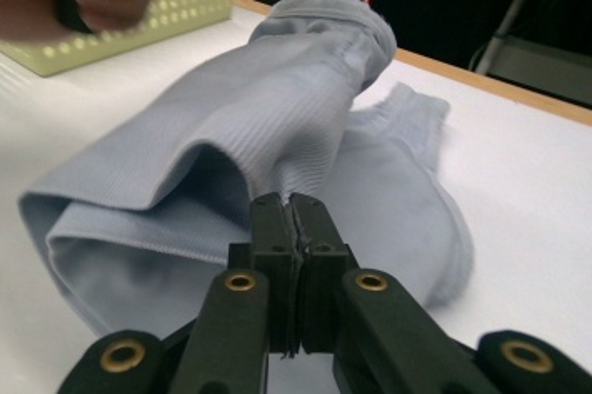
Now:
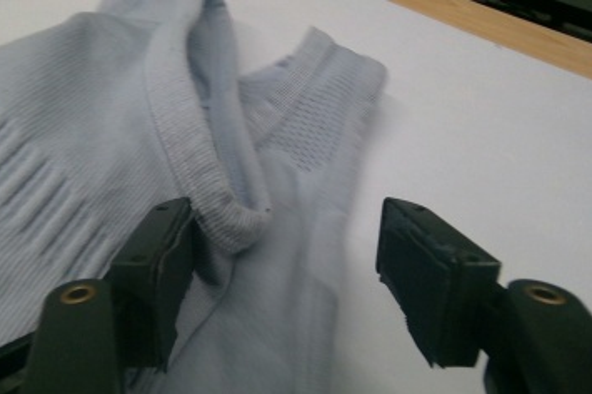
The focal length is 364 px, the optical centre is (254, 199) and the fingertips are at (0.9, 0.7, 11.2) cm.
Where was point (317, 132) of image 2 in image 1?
[413, 131]
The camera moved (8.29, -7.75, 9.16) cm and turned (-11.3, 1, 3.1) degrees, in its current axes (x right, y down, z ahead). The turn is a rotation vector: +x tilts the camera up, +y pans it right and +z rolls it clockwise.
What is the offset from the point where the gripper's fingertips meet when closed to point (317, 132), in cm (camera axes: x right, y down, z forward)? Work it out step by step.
In image 1: (413, 131)
Lens distortion: small
Without the rotation = (413, 131) rotated by (11.3, -1, -3.1) degrees = (409, 45)
Disparity in x = 409 - 317 = 92 px
Pixels from centre = 409 - 254 = 155 px
Depth = (focal length * move right - pixels from centre * move ahead) / disparity = (364 * 8.29 - 155 * 9.16) / 92 = (3017.56 - 1419.8) / 92 = 1597.76 / 92 = 17.4 cm
Right of the camera = (x - centre x) * depth / focal length = (317 - 254) * 17.4 / 364 = 3.0 cm
Down from the camera = (y - centre y) * depth / focal length = (132 - 199) * 17.4 / 364 = -3.2 cm
From the fingertips = (right, down, depth) - fingertips = (3.0, -3.2, 17.4) - (0.9, 0.7, 11.2) = (2.1, -3.9, 6.2) cm
Would the fingertips close on that exact spot? no
